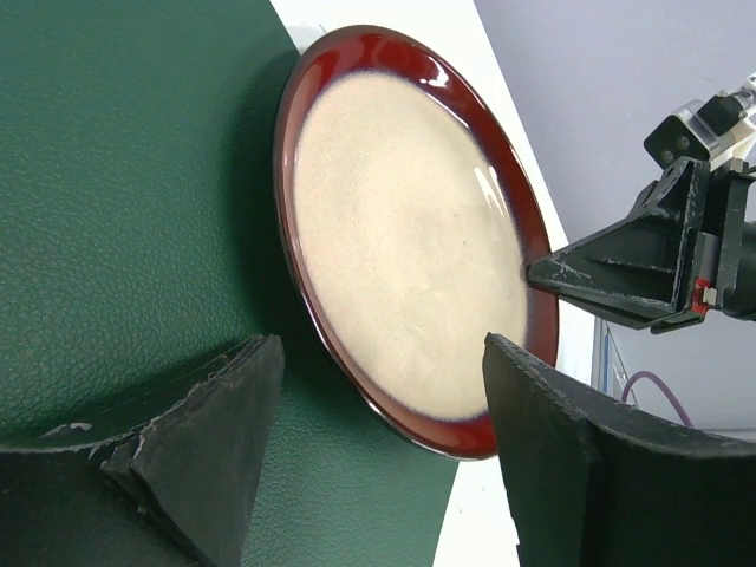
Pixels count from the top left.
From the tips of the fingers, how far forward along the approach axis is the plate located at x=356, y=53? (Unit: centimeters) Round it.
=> 13 cm
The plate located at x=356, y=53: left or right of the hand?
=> Left
